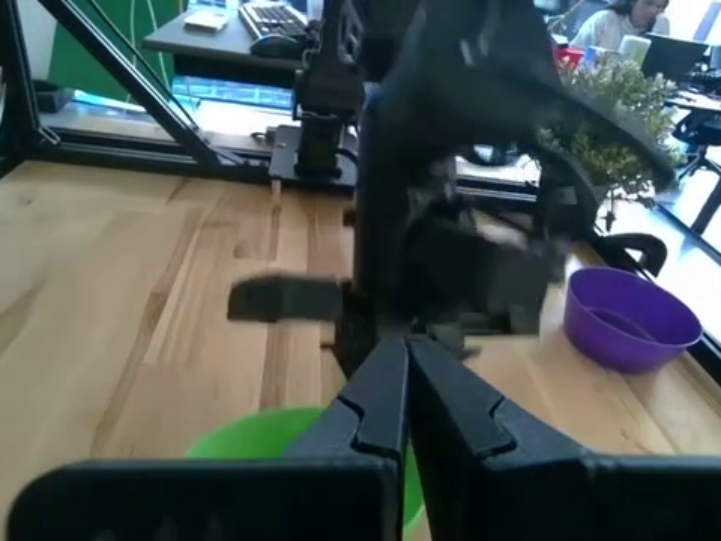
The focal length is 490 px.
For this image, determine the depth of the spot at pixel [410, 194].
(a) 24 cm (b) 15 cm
a
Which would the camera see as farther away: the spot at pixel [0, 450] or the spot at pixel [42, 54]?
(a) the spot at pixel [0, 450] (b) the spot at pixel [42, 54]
b
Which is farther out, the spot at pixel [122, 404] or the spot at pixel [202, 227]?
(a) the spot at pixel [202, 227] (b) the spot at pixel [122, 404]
a
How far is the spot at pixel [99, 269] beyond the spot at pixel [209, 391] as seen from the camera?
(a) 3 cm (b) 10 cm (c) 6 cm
b
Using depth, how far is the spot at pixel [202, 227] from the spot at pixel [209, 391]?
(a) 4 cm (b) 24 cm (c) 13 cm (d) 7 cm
b
